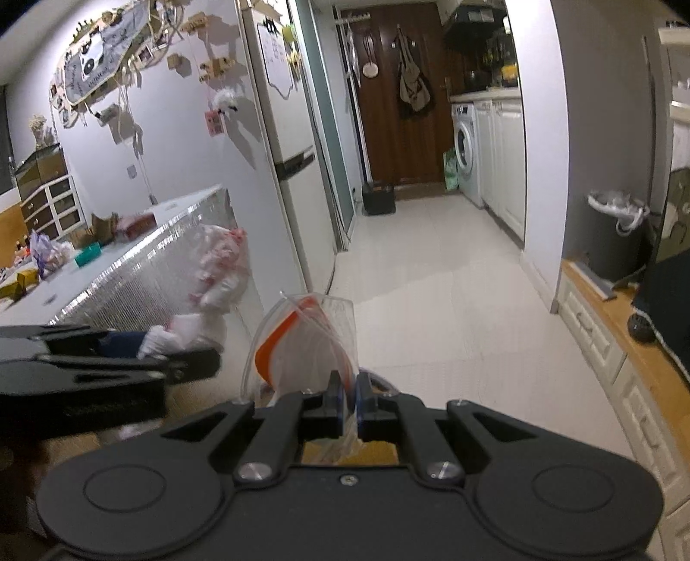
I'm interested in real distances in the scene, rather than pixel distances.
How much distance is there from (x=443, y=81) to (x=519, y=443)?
10.659 ft

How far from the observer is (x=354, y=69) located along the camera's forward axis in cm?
230.9

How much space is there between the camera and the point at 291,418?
8.0 cm

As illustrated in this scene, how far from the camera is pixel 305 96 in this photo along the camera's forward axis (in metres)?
1.36

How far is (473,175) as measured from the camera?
7.358 feet

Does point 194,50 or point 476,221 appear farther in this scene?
point 476,221

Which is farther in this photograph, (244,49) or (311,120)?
(311,120)

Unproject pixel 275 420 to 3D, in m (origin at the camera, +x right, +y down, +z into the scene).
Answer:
(-0.020, 0.031, 0.078)

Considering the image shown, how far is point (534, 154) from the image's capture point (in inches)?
44.24

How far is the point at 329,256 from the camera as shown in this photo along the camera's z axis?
1.73 metres

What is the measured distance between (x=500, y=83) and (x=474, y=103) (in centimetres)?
78.3

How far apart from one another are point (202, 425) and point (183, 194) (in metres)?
1.33

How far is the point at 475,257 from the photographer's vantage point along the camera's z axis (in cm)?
167.4

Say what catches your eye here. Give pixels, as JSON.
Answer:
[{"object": "clear orange-edged bag", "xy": [302, 337]}]

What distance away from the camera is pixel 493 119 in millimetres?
1549

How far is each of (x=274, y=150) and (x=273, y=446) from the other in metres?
1.19

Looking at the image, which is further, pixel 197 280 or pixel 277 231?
pixel 277 231

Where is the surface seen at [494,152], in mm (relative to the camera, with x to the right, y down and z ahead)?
(877, -910, 1695)
